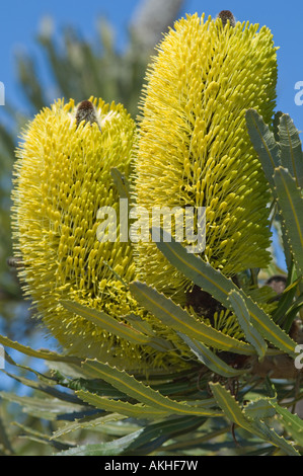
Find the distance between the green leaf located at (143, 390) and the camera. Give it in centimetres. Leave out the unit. 45.7
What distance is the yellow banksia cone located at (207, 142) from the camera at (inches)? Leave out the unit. 18.3
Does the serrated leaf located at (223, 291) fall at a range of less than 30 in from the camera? Yes.
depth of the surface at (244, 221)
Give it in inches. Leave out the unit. 18.3
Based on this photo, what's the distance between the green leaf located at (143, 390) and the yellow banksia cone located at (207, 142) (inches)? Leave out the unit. 5.1
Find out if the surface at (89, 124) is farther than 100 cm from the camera No.
